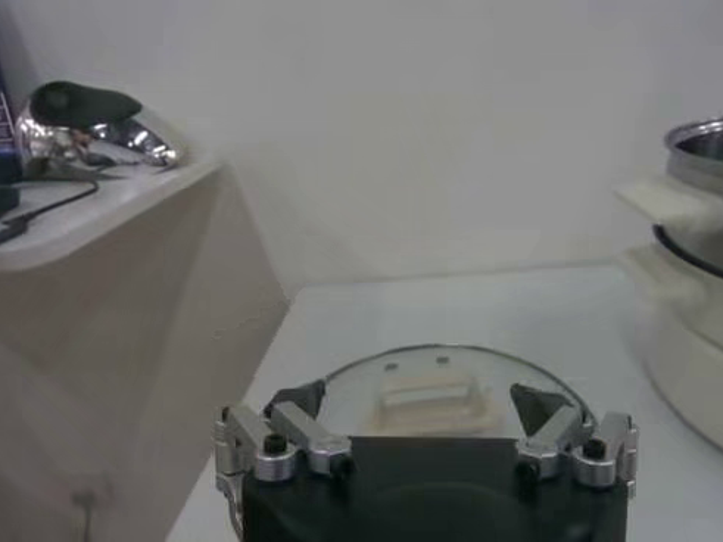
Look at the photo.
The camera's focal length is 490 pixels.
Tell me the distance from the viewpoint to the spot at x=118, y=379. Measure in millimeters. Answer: about 845 mm
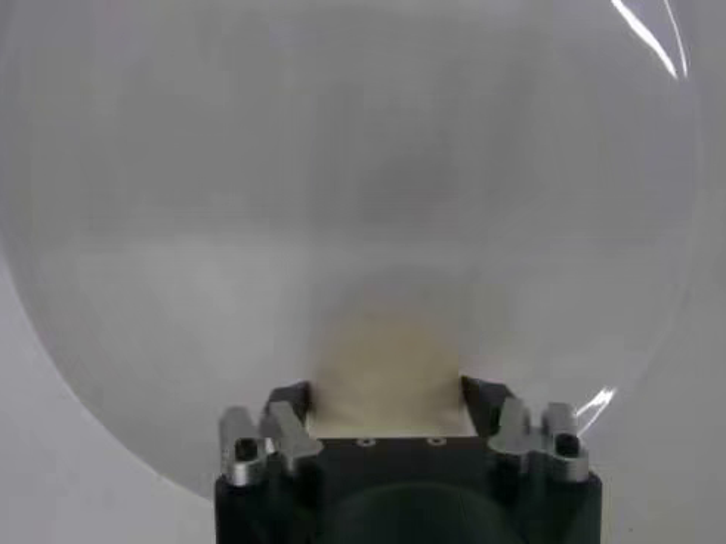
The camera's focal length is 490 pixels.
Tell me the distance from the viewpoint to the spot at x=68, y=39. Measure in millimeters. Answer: about 185 mm
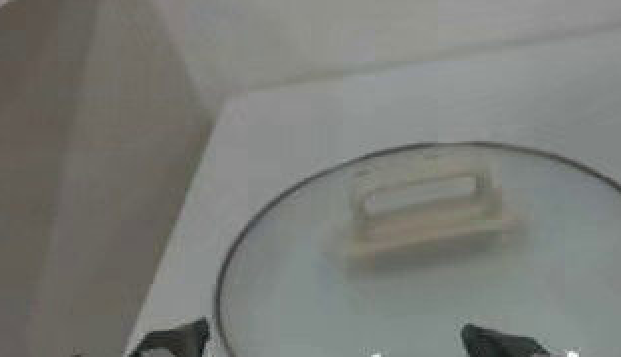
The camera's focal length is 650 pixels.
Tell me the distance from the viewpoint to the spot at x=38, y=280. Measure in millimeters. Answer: about 884 mm
